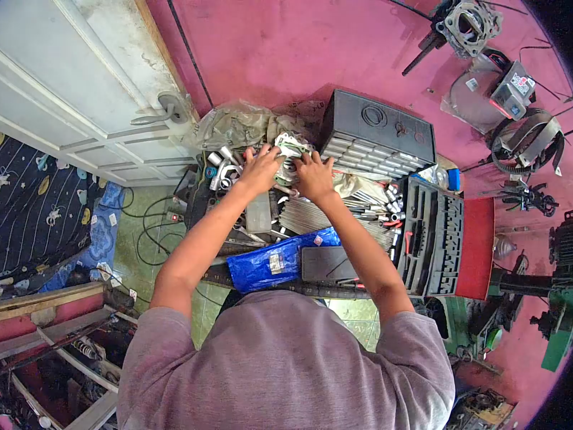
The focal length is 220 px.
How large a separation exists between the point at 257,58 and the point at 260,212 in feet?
1.284

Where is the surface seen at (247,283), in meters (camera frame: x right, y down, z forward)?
(-0.099, 0.178, 0.549)

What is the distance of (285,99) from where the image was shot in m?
0.575

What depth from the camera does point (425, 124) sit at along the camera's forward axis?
1.578ft

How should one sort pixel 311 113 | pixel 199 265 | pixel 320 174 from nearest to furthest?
pixel 199 265
pixel 320 174
pixel 311 113

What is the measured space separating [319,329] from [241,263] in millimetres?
300

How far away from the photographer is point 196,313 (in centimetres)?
124.4

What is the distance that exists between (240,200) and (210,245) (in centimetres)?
11.7

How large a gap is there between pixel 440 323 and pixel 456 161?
48.30 inches

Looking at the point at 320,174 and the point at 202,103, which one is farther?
the point at 202,103

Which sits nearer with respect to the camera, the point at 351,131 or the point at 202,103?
the point at 351,131

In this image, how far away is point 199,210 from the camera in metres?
0.588

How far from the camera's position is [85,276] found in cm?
111.1

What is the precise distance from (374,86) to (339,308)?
132.6 cm

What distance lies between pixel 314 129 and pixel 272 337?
542 millimetres

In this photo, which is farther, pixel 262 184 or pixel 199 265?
pixel 262 184

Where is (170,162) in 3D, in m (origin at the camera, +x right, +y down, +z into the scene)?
(-0.552, -0.257, 0.938)

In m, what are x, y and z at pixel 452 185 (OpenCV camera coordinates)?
(0.661, -0.115, 0.682)

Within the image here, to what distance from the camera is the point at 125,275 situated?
3.883 feet

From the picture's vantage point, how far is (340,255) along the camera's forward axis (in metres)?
0.582

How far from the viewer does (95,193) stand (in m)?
1.155

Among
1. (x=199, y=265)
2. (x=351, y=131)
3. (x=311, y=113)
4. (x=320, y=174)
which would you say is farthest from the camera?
(x=311, y=113)

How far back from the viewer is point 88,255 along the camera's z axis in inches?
44.66
